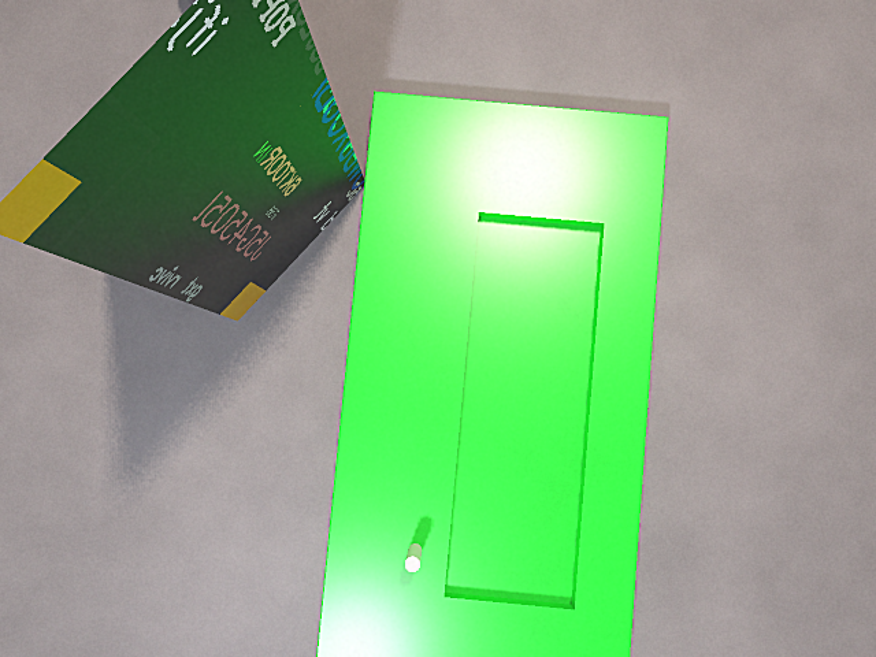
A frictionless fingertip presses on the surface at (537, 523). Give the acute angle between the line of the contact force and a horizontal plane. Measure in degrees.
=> 90
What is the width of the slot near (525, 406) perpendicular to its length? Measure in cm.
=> 4.8
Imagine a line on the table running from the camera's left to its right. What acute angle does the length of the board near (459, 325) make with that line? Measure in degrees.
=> 85
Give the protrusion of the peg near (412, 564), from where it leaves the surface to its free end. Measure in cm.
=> 2.5
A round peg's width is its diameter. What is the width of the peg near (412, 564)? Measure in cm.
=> 0.5
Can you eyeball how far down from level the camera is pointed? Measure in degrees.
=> 85
